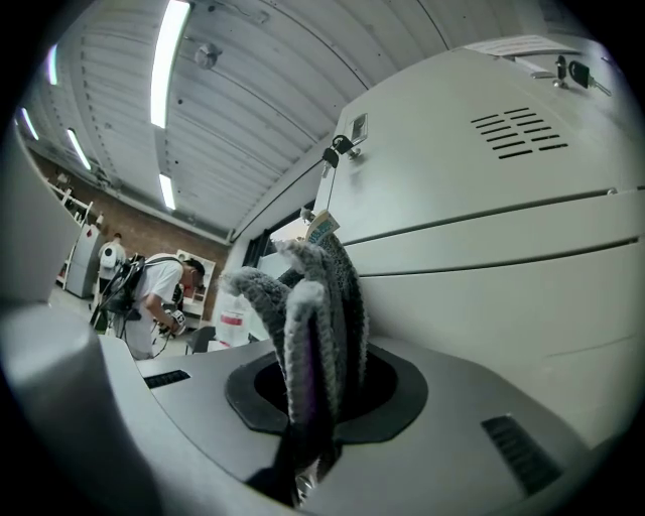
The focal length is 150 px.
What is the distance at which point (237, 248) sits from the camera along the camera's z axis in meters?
3.227

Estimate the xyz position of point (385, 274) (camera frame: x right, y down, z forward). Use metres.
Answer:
(0.040, 0.012, 0.100)

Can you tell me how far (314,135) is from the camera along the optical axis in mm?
1316

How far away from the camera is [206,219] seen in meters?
3.170

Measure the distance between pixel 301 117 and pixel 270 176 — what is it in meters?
0.957

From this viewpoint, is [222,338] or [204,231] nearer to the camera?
[222,338]

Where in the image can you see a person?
(152, 293)

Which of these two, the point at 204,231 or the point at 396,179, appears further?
the point at 204,231

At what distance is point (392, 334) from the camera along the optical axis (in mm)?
83

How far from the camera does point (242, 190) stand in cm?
221.4

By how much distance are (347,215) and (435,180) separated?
3.39 inches

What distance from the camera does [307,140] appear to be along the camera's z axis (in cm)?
137.3

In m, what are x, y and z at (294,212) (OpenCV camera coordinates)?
(-0.475, -0.662, 2.188)

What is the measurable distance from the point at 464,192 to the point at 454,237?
33 mm

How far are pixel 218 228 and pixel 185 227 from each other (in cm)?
83.0

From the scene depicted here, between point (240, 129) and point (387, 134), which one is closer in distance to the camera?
point (387, 134)

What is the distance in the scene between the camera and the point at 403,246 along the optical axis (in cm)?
9.7

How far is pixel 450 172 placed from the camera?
8.5cm
